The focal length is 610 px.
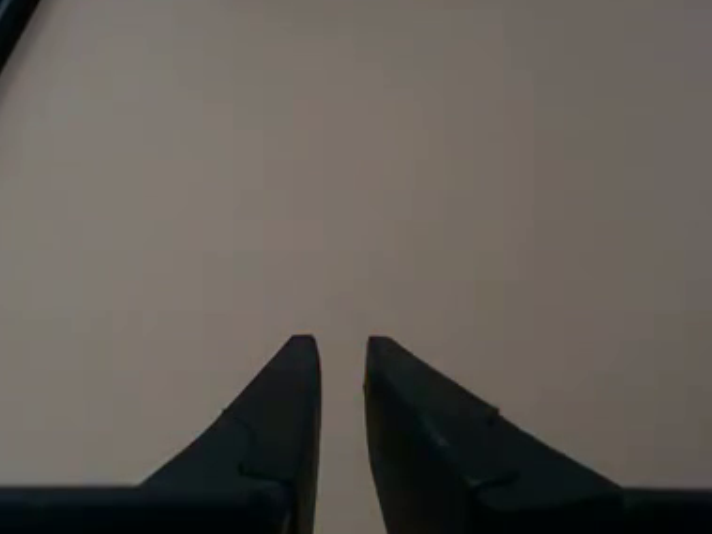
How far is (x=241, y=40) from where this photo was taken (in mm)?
304

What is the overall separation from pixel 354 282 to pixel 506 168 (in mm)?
74

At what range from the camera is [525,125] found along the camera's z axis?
0.247 metres

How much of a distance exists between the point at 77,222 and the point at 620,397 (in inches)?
9.47

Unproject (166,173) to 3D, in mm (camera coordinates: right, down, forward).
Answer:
(-90, -44, 280)

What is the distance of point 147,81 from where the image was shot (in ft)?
1.013

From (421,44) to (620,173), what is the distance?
4.09 inches

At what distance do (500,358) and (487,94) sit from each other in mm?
111

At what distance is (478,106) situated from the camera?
256 mm

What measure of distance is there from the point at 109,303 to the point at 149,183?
6.1 centimetres

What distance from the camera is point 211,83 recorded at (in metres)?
0.297

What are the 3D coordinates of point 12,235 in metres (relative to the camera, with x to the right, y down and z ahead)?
(-0.173, -0.016, 0.289)

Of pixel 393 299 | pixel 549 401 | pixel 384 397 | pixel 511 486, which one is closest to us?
pixel 511 486

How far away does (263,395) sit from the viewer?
79mm

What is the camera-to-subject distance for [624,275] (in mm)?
216

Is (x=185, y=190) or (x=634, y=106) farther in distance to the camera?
(x=185, y=190)

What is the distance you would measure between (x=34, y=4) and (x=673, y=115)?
356 mm

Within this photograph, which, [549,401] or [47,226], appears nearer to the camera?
[549,401]

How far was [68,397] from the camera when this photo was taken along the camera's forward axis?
0.803 feet

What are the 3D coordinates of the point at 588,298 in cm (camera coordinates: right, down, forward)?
(7.9, 1.1, 21.5)

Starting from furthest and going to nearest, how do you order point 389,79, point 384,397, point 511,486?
1. point 389,79
2. point 384,397
3. point 511,486

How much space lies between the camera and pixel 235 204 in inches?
10.43

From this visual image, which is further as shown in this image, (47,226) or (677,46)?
(47,226)
